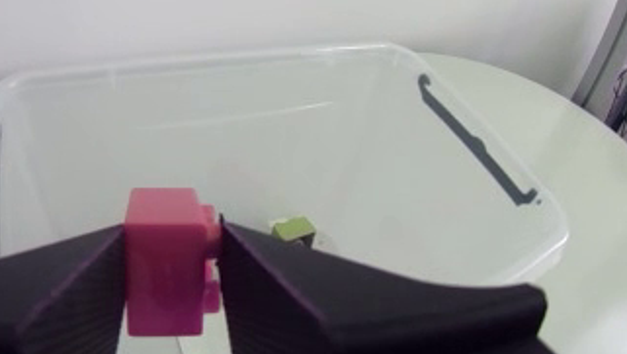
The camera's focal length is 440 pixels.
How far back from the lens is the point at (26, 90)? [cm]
18.8
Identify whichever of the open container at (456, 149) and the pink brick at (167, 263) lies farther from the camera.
open container
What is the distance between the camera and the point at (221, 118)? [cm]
26.9
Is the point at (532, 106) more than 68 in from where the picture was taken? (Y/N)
N.
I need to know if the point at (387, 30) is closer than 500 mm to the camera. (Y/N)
N.
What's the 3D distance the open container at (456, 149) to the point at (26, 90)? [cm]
26.7
